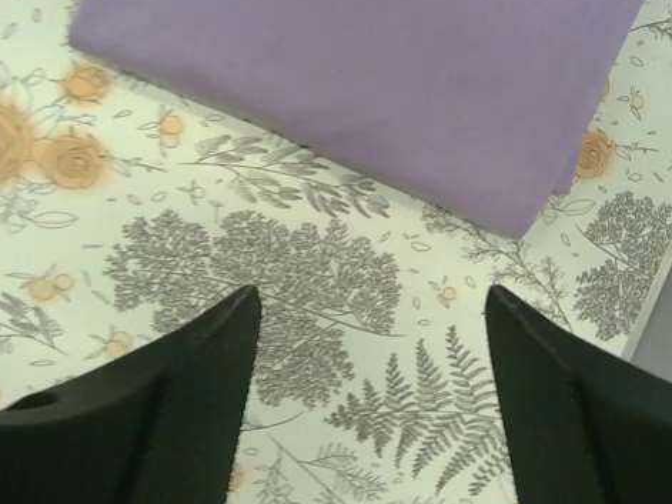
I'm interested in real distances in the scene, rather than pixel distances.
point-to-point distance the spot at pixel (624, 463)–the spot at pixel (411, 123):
23 centimetres
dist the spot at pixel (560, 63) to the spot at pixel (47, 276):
28 centimetres
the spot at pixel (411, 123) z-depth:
28 centimetres
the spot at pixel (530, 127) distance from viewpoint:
28 centimetres
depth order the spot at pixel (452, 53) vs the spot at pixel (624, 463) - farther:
the spot at pixel (452, 53)
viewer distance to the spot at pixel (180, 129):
29 centimetres
